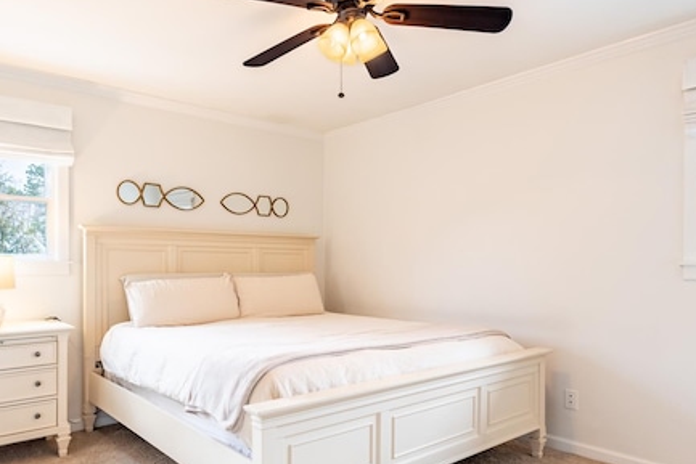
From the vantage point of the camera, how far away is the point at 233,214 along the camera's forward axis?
424 centimetres

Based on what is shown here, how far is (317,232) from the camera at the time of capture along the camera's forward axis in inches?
192

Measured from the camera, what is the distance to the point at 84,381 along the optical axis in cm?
324

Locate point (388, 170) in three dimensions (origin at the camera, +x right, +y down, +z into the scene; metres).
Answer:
(0.32, -0.50, 4.36)

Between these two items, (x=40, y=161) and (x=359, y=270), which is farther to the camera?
(x=359, y=270)

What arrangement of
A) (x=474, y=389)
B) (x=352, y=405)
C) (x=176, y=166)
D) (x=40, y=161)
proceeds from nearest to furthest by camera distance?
(x=352, y=405), (x=474, y=389), (x=40, y=161), (x=176, y=166)

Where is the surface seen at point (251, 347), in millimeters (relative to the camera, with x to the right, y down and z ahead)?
(-460, 550, 2333)

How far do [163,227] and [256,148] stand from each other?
44.4 inches

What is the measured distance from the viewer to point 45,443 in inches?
115

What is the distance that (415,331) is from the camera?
296cm

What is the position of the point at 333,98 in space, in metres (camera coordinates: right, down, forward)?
(-0.13, -0.99, 3.94)

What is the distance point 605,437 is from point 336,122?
311cm

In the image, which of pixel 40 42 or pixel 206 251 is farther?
pixel 206 251

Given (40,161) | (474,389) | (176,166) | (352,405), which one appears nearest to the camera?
(352,405)

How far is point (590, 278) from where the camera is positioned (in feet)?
10.5

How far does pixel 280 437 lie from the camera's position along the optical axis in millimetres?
1790

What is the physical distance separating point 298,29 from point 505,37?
115 cm

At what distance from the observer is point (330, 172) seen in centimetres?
490

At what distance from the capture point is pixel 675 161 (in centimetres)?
294

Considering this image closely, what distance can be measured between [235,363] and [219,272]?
2.02 m

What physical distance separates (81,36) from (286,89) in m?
1.40

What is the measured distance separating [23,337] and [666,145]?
3.71 meters
